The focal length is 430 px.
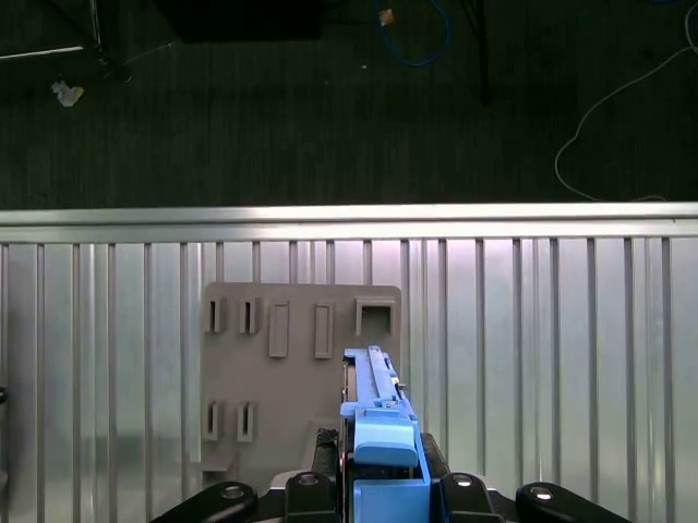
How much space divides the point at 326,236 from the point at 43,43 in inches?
55.47

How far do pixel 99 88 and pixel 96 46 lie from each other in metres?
0.169

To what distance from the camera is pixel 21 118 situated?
51.18 inches

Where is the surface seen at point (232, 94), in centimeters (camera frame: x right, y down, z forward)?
(-35.1, -52.1, 129.4)

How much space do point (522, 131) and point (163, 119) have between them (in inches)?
42.78

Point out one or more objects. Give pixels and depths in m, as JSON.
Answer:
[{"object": "grey fixture plate", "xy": [285, 360], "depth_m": 0.451}]

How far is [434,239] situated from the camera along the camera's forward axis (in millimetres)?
463

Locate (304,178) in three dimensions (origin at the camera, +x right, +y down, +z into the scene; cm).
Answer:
(-13.3, -26.6, 129.2)

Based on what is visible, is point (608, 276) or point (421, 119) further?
point (421, 119)

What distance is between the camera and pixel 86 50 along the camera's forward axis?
1.158 metres

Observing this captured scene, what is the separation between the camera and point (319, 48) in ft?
4.241

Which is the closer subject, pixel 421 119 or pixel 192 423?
pixel 192 423

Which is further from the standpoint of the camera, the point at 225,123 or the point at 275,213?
the point at 225,123

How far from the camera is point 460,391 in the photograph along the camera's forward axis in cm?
46.0

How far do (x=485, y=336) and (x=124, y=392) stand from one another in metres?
0.394

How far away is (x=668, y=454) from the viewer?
1.510 feet

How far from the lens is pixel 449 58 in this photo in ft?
4.238

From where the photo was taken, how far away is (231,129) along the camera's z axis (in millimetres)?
1294
